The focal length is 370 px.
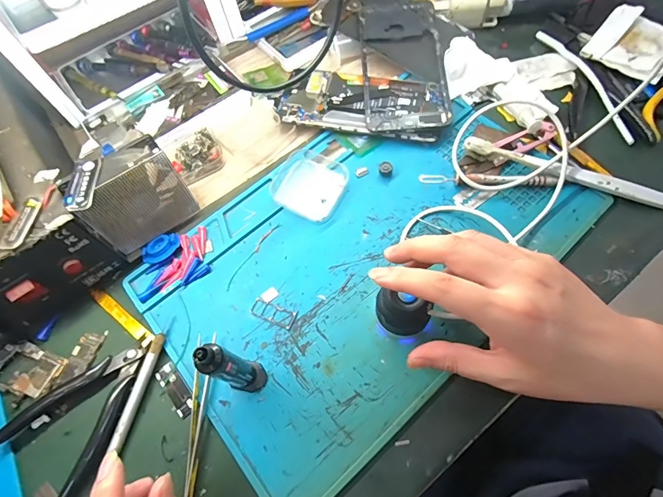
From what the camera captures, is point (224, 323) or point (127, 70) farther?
point (127, 70)

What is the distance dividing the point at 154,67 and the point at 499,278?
0.449 metres

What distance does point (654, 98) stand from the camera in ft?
1.216

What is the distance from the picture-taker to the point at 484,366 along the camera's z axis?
0.231 m

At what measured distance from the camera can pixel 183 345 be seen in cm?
30.5

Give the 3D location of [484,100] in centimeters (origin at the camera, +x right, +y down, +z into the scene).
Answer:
(16.3, -15.8, 39.2)

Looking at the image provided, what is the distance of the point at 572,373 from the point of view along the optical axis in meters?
0.207

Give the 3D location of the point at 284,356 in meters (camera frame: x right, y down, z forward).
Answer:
(-0.038, 0.087, 0.295)

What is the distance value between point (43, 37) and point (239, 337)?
0.346 meters

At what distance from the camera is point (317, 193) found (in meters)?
0.356

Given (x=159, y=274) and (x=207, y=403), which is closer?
(x=207, y=403)

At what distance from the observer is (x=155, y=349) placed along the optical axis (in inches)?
11.67

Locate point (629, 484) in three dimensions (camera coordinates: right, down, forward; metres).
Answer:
(0.325, 0.257, 0.401)

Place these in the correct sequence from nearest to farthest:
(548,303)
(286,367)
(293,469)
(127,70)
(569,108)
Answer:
(548,303) < (293,469) < (286,367) < (569,108) < (127,70)

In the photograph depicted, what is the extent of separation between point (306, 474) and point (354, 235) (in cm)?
19.2

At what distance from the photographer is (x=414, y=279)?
22.6 centimetres

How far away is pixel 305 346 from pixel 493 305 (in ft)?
0.497

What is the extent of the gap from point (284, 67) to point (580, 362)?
421 millimetres

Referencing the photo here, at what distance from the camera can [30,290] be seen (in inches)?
11.09

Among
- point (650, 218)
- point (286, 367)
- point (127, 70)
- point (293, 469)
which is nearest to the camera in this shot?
point (293, 469)

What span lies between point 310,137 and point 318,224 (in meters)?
0.108

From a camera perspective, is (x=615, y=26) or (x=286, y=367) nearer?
(x=286, y=367)

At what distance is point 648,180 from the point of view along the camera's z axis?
13.13 inches
